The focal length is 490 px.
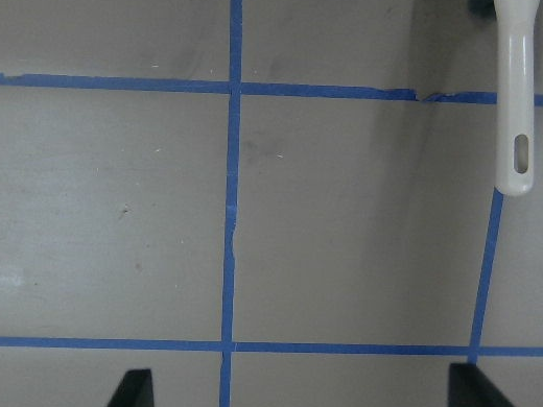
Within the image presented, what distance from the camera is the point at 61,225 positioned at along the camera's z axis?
0.422 m

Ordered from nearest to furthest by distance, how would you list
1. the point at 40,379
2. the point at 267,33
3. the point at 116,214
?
the point at 267,33, the point at 116,214, the point at 40,379

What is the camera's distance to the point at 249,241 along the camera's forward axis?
17.08 inches

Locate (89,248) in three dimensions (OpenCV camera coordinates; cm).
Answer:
(-16.2, 4.0, 42.8)

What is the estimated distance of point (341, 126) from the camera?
0.415 meters

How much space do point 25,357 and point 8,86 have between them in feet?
0.814

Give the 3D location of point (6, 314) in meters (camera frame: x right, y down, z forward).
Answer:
(-0.243, 0.102, 0.438)

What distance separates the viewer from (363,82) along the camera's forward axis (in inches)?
16.03

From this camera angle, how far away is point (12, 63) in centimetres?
38.9

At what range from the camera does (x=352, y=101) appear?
0.410m

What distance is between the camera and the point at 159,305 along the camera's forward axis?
17.47 inches

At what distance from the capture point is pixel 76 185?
0.414 metres

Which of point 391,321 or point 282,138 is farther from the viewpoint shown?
point 391,321

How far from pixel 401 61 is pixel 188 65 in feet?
0.578

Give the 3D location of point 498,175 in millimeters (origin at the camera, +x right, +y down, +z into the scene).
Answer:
(160, -20, 346)

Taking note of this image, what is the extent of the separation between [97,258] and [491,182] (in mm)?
356

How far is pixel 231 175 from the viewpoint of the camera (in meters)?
0.420

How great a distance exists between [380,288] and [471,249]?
0.089 meters

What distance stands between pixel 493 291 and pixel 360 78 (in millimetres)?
235

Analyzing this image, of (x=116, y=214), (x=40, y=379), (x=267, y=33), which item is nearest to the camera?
(x=267, y=33)

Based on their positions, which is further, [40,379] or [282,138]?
[40,379]

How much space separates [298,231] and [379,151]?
99mm

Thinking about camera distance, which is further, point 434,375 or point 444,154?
point 434,375
